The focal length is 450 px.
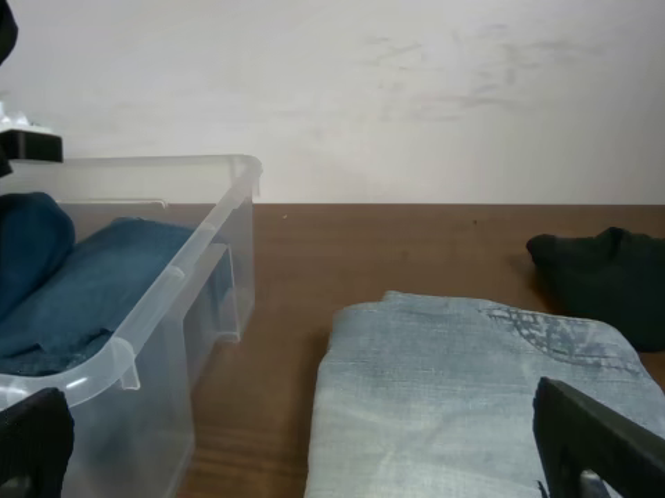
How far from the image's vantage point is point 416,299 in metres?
0.315

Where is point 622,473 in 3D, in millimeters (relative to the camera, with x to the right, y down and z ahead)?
(43, 33, 71)

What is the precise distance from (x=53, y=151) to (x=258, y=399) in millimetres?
271

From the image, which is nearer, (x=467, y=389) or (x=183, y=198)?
(x=467, y=389)

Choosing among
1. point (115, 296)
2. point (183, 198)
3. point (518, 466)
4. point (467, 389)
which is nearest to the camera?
point (518, 466)

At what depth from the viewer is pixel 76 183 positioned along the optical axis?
1.356 feet

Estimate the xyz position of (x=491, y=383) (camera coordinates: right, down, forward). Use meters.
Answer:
(0.091, 0.079, 0.273)

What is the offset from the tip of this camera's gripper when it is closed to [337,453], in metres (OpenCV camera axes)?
(0.013, 0.074, 0.146)

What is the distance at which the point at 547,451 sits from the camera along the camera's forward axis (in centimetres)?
9.1

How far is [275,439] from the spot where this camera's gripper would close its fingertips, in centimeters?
22.4

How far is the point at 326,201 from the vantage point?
25.06 inches

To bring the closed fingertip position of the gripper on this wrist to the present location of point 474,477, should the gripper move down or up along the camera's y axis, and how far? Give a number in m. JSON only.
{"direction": "down", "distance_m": 0.078}

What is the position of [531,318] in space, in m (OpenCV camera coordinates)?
(0.126, 0.045, 0.303)

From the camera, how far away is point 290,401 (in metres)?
0.325

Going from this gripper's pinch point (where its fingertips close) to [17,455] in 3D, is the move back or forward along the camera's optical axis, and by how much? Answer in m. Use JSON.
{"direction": "back", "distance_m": 0.024}

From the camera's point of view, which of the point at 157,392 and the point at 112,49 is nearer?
the point at 157,392

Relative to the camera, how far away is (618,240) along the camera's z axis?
447mm

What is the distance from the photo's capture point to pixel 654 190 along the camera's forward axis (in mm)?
601

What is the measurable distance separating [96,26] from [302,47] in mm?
269

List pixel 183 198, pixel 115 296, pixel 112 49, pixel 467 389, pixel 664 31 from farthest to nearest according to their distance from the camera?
pixel 112 49 → pixel 664 31 → pixel 183 198 → pixel 115 296 → pixel 467 389

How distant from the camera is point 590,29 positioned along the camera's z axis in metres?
0.518

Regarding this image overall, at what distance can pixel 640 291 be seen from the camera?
0.387 metres

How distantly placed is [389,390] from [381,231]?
0.306 metres

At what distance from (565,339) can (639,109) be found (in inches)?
15.70

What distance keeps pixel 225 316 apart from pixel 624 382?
0.276m

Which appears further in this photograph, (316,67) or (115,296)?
(316,67)

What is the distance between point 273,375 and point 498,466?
17.3cm
